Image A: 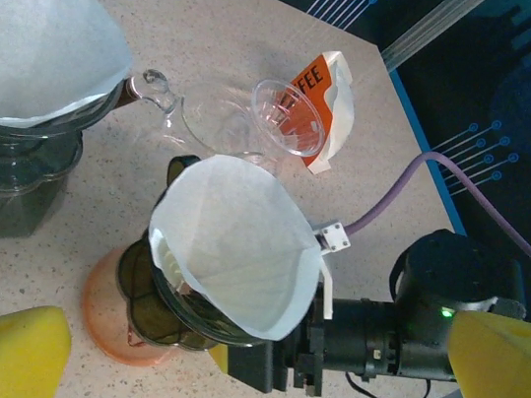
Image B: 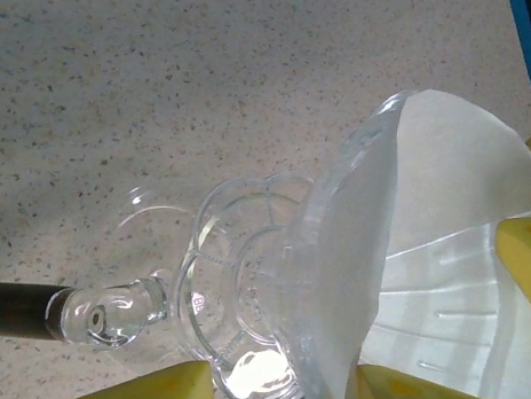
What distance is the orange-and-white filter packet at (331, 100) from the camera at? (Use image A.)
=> roughly 49.9 cm
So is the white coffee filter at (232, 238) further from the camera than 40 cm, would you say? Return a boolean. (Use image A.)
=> false
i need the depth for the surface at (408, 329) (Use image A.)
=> roughly 27.3 cm
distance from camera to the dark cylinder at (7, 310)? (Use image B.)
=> roughly 16.7 cm
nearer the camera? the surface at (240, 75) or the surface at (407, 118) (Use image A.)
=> the surface at (240, 75)
